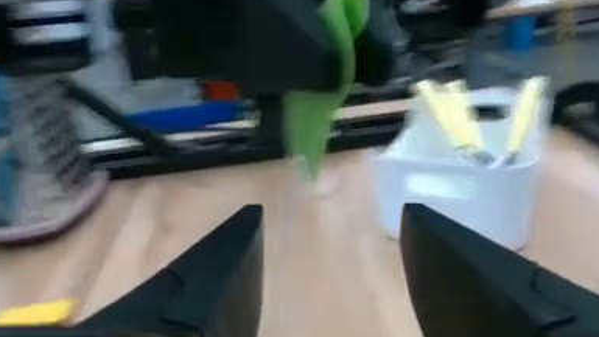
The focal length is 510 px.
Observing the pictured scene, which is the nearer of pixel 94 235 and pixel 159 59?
pixel 159 59

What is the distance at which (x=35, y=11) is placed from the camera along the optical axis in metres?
0.158

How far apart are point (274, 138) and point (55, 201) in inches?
10.80

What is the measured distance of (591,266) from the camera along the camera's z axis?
396 millimetres

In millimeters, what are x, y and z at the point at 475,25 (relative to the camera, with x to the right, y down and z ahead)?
(71, -58, 202)

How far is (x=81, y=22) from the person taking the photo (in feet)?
0.556

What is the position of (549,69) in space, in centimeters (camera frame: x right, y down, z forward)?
(179.0, -71.5, 360.6)

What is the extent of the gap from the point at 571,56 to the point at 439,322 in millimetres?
4349

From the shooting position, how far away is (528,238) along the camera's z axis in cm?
43.8

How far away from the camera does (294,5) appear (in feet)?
0.373

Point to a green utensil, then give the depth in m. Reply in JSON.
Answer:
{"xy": [311, 125], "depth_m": 0.123}

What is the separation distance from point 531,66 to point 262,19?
4.062 meters

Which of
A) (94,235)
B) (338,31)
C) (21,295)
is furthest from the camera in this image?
(94,235)

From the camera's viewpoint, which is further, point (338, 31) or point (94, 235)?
point (94, 235)

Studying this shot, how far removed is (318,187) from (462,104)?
0.181 m

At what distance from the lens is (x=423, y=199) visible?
1.400 feet

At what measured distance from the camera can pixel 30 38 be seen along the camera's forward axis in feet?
0.537

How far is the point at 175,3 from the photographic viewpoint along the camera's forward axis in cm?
14.6
